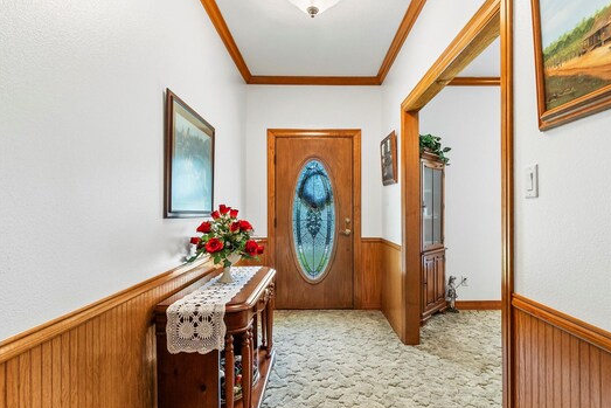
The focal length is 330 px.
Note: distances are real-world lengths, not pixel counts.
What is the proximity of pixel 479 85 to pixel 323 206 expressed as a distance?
2.38 m

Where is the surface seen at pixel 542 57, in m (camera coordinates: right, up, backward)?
(0.81, 0.49, -1.12)

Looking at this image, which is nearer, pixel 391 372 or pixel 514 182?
pixel 514 182

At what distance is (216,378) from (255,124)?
3030 mm

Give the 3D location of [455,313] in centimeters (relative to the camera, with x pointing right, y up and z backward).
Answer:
(172, -126, -365)

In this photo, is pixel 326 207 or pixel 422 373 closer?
pixel 422 373

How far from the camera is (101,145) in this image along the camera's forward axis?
4.12 ft

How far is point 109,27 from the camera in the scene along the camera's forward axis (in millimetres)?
1316

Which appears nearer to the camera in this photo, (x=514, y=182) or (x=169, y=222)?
(x=514, y=182)

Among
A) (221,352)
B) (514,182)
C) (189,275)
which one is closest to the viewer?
(514,182)

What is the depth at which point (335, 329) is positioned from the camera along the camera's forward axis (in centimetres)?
322

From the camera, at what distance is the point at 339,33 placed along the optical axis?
2.95 metres

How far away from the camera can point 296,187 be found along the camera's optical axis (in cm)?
400

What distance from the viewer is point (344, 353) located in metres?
2.66

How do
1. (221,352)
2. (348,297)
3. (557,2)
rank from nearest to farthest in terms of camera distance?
(557,2) → (221,352) → (348,297)

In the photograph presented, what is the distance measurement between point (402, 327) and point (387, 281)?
0.72m

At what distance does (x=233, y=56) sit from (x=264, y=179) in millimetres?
1347

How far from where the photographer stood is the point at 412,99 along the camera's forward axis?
8.78ft

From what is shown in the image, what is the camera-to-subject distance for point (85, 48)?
117 cm

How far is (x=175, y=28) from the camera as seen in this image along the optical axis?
197cm

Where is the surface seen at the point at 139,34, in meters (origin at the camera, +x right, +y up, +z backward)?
(-0.75, 0.76, -1.55)

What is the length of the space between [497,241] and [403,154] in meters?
1.93

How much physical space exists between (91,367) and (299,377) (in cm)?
150
